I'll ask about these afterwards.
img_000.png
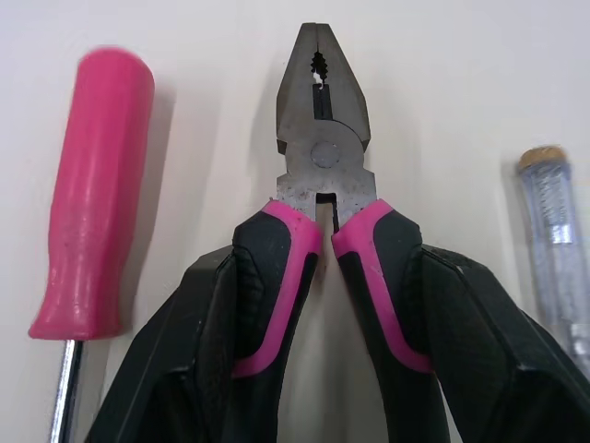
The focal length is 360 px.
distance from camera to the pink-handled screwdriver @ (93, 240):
0.094 m
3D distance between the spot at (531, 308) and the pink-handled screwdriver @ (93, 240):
0.128 m
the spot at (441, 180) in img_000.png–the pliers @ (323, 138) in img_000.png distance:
0.049 m
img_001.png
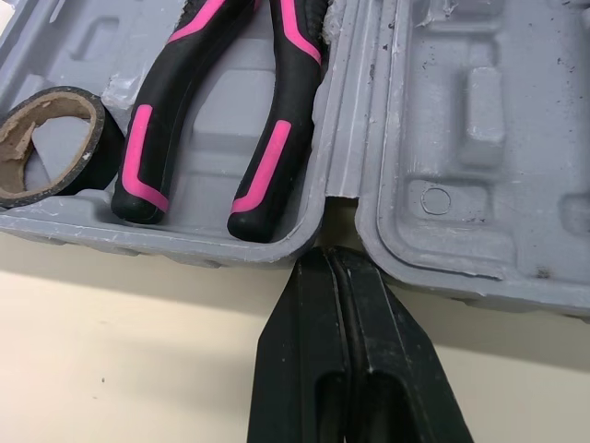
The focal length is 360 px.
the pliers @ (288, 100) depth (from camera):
0.099 m
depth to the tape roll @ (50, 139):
0.119 m
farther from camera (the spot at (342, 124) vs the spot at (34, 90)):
The spot at (34, 90)
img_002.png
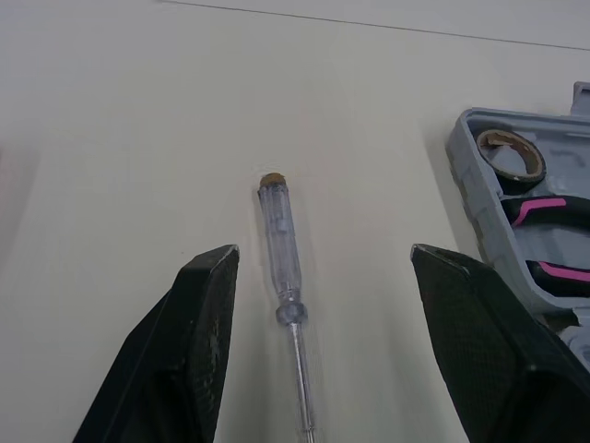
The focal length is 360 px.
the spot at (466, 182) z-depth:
0.203 m
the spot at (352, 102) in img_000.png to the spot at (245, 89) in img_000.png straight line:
0.044 m
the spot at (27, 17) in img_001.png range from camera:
0.132 m
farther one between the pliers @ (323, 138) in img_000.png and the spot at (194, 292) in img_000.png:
The pliers @ (323, 138) in img_000.png
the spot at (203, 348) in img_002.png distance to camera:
0.067 m
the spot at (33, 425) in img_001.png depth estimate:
0.104 m
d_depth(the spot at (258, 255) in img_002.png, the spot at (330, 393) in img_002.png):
0.027 m
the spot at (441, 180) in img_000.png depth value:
0.124 m
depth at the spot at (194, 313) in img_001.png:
0.105 m
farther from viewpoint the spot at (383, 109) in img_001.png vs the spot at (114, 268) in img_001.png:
The spot at (114, 268) in img_001.png
